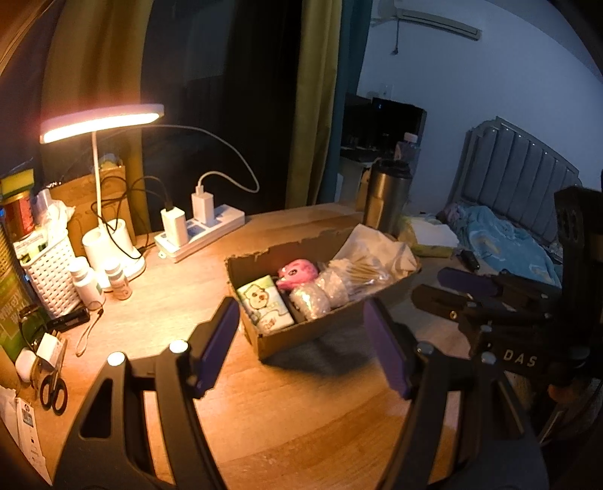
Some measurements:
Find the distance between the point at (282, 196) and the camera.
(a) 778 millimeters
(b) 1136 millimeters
b

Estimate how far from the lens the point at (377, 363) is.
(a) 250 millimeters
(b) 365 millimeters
a

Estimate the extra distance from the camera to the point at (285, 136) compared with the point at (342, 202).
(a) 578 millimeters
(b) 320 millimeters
b

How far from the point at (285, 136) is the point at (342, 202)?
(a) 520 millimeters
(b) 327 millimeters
a

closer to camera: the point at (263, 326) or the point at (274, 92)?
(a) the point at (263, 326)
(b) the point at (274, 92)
a

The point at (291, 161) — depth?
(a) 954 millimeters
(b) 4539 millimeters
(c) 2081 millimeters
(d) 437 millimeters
a

